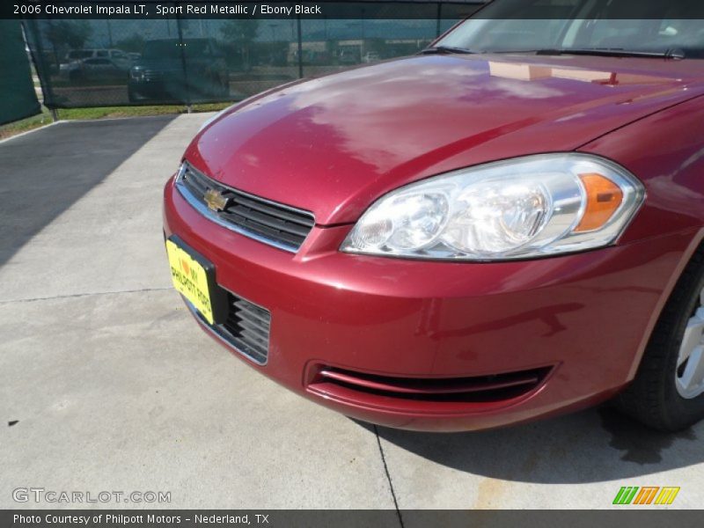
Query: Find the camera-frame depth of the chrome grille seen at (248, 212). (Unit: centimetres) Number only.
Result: 168.8
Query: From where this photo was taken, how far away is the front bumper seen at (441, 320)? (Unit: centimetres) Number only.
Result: 142.6
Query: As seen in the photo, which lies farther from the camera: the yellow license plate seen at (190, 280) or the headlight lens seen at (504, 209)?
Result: yellow license plate
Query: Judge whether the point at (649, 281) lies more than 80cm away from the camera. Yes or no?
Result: Yes.
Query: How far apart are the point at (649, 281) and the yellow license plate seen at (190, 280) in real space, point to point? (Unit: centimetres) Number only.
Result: 101.6
